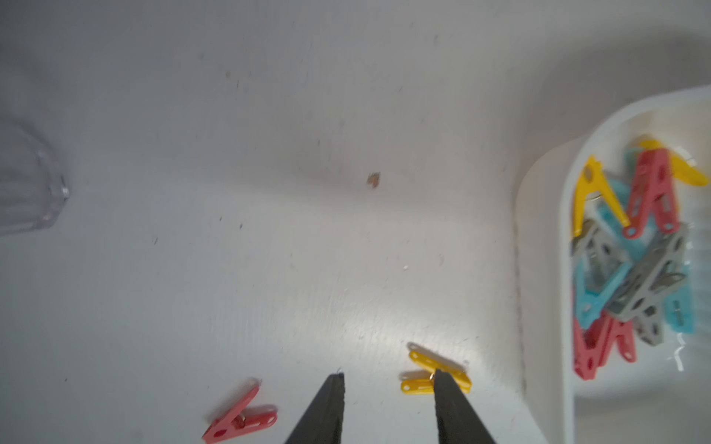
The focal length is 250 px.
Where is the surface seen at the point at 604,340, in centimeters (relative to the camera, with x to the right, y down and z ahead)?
(19.7, 8.7, 20.2)

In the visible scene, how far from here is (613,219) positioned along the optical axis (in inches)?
7.41

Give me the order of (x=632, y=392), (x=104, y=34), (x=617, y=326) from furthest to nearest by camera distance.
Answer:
(x=632, y=392) > (x=617, y=326) > (x=104, y=34)

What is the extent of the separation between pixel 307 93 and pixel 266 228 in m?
0.095

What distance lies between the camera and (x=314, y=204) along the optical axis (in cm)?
18.3

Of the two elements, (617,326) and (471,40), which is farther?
(617,326)

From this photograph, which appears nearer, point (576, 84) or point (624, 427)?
point (576, 84)

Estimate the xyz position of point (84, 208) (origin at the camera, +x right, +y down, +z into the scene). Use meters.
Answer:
(-0.200, -0.012, 0.177)

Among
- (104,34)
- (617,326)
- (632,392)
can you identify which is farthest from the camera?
(632,392)

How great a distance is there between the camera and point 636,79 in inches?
7.11

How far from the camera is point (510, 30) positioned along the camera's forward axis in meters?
0.172

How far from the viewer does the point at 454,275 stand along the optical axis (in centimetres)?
19.5

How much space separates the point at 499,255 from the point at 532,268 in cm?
2.3

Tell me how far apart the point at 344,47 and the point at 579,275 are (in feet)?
0.774

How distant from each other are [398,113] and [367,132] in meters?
0.025

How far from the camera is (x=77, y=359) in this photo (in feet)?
0.639

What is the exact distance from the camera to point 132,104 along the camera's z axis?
0.555 feet

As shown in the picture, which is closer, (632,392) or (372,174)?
(372,174)

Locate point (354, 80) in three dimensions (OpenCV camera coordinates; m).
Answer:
(-0.006, -0.096, 0.173)

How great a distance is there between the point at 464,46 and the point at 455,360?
22.4 cm

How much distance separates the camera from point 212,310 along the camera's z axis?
0.192 meters

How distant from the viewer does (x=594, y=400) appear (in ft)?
0.716

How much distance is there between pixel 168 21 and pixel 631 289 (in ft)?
1.233
